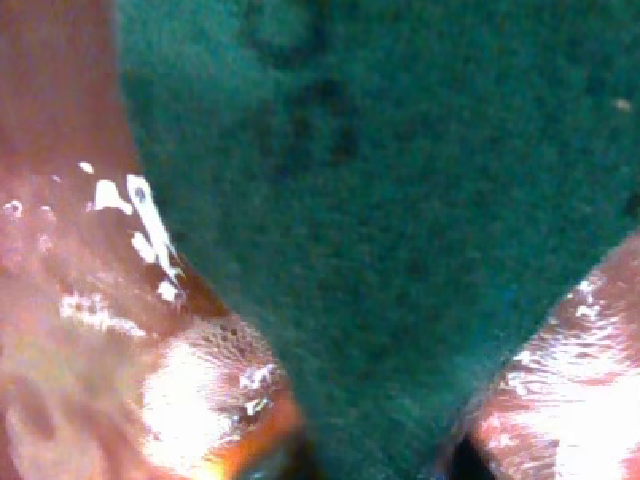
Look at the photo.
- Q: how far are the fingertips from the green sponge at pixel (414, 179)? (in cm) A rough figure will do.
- 5 cm
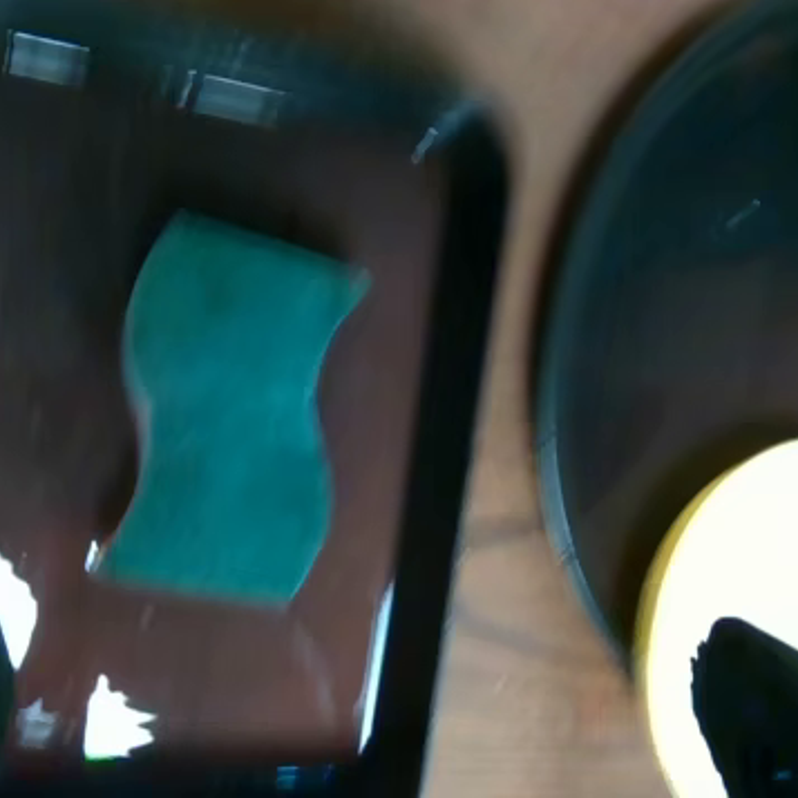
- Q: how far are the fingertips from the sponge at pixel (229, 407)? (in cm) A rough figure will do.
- 15 cm
